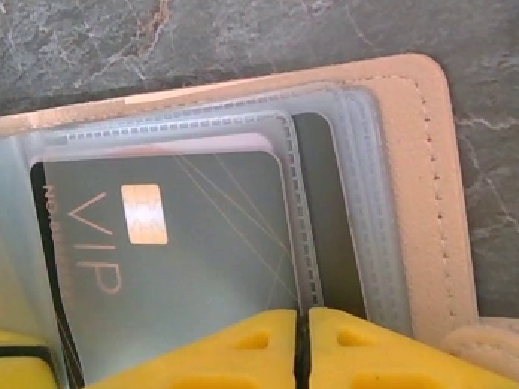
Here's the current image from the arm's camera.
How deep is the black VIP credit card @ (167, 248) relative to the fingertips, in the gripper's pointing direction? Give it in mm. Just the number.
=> 15
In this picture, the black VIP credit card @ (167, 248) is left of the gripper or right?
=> left
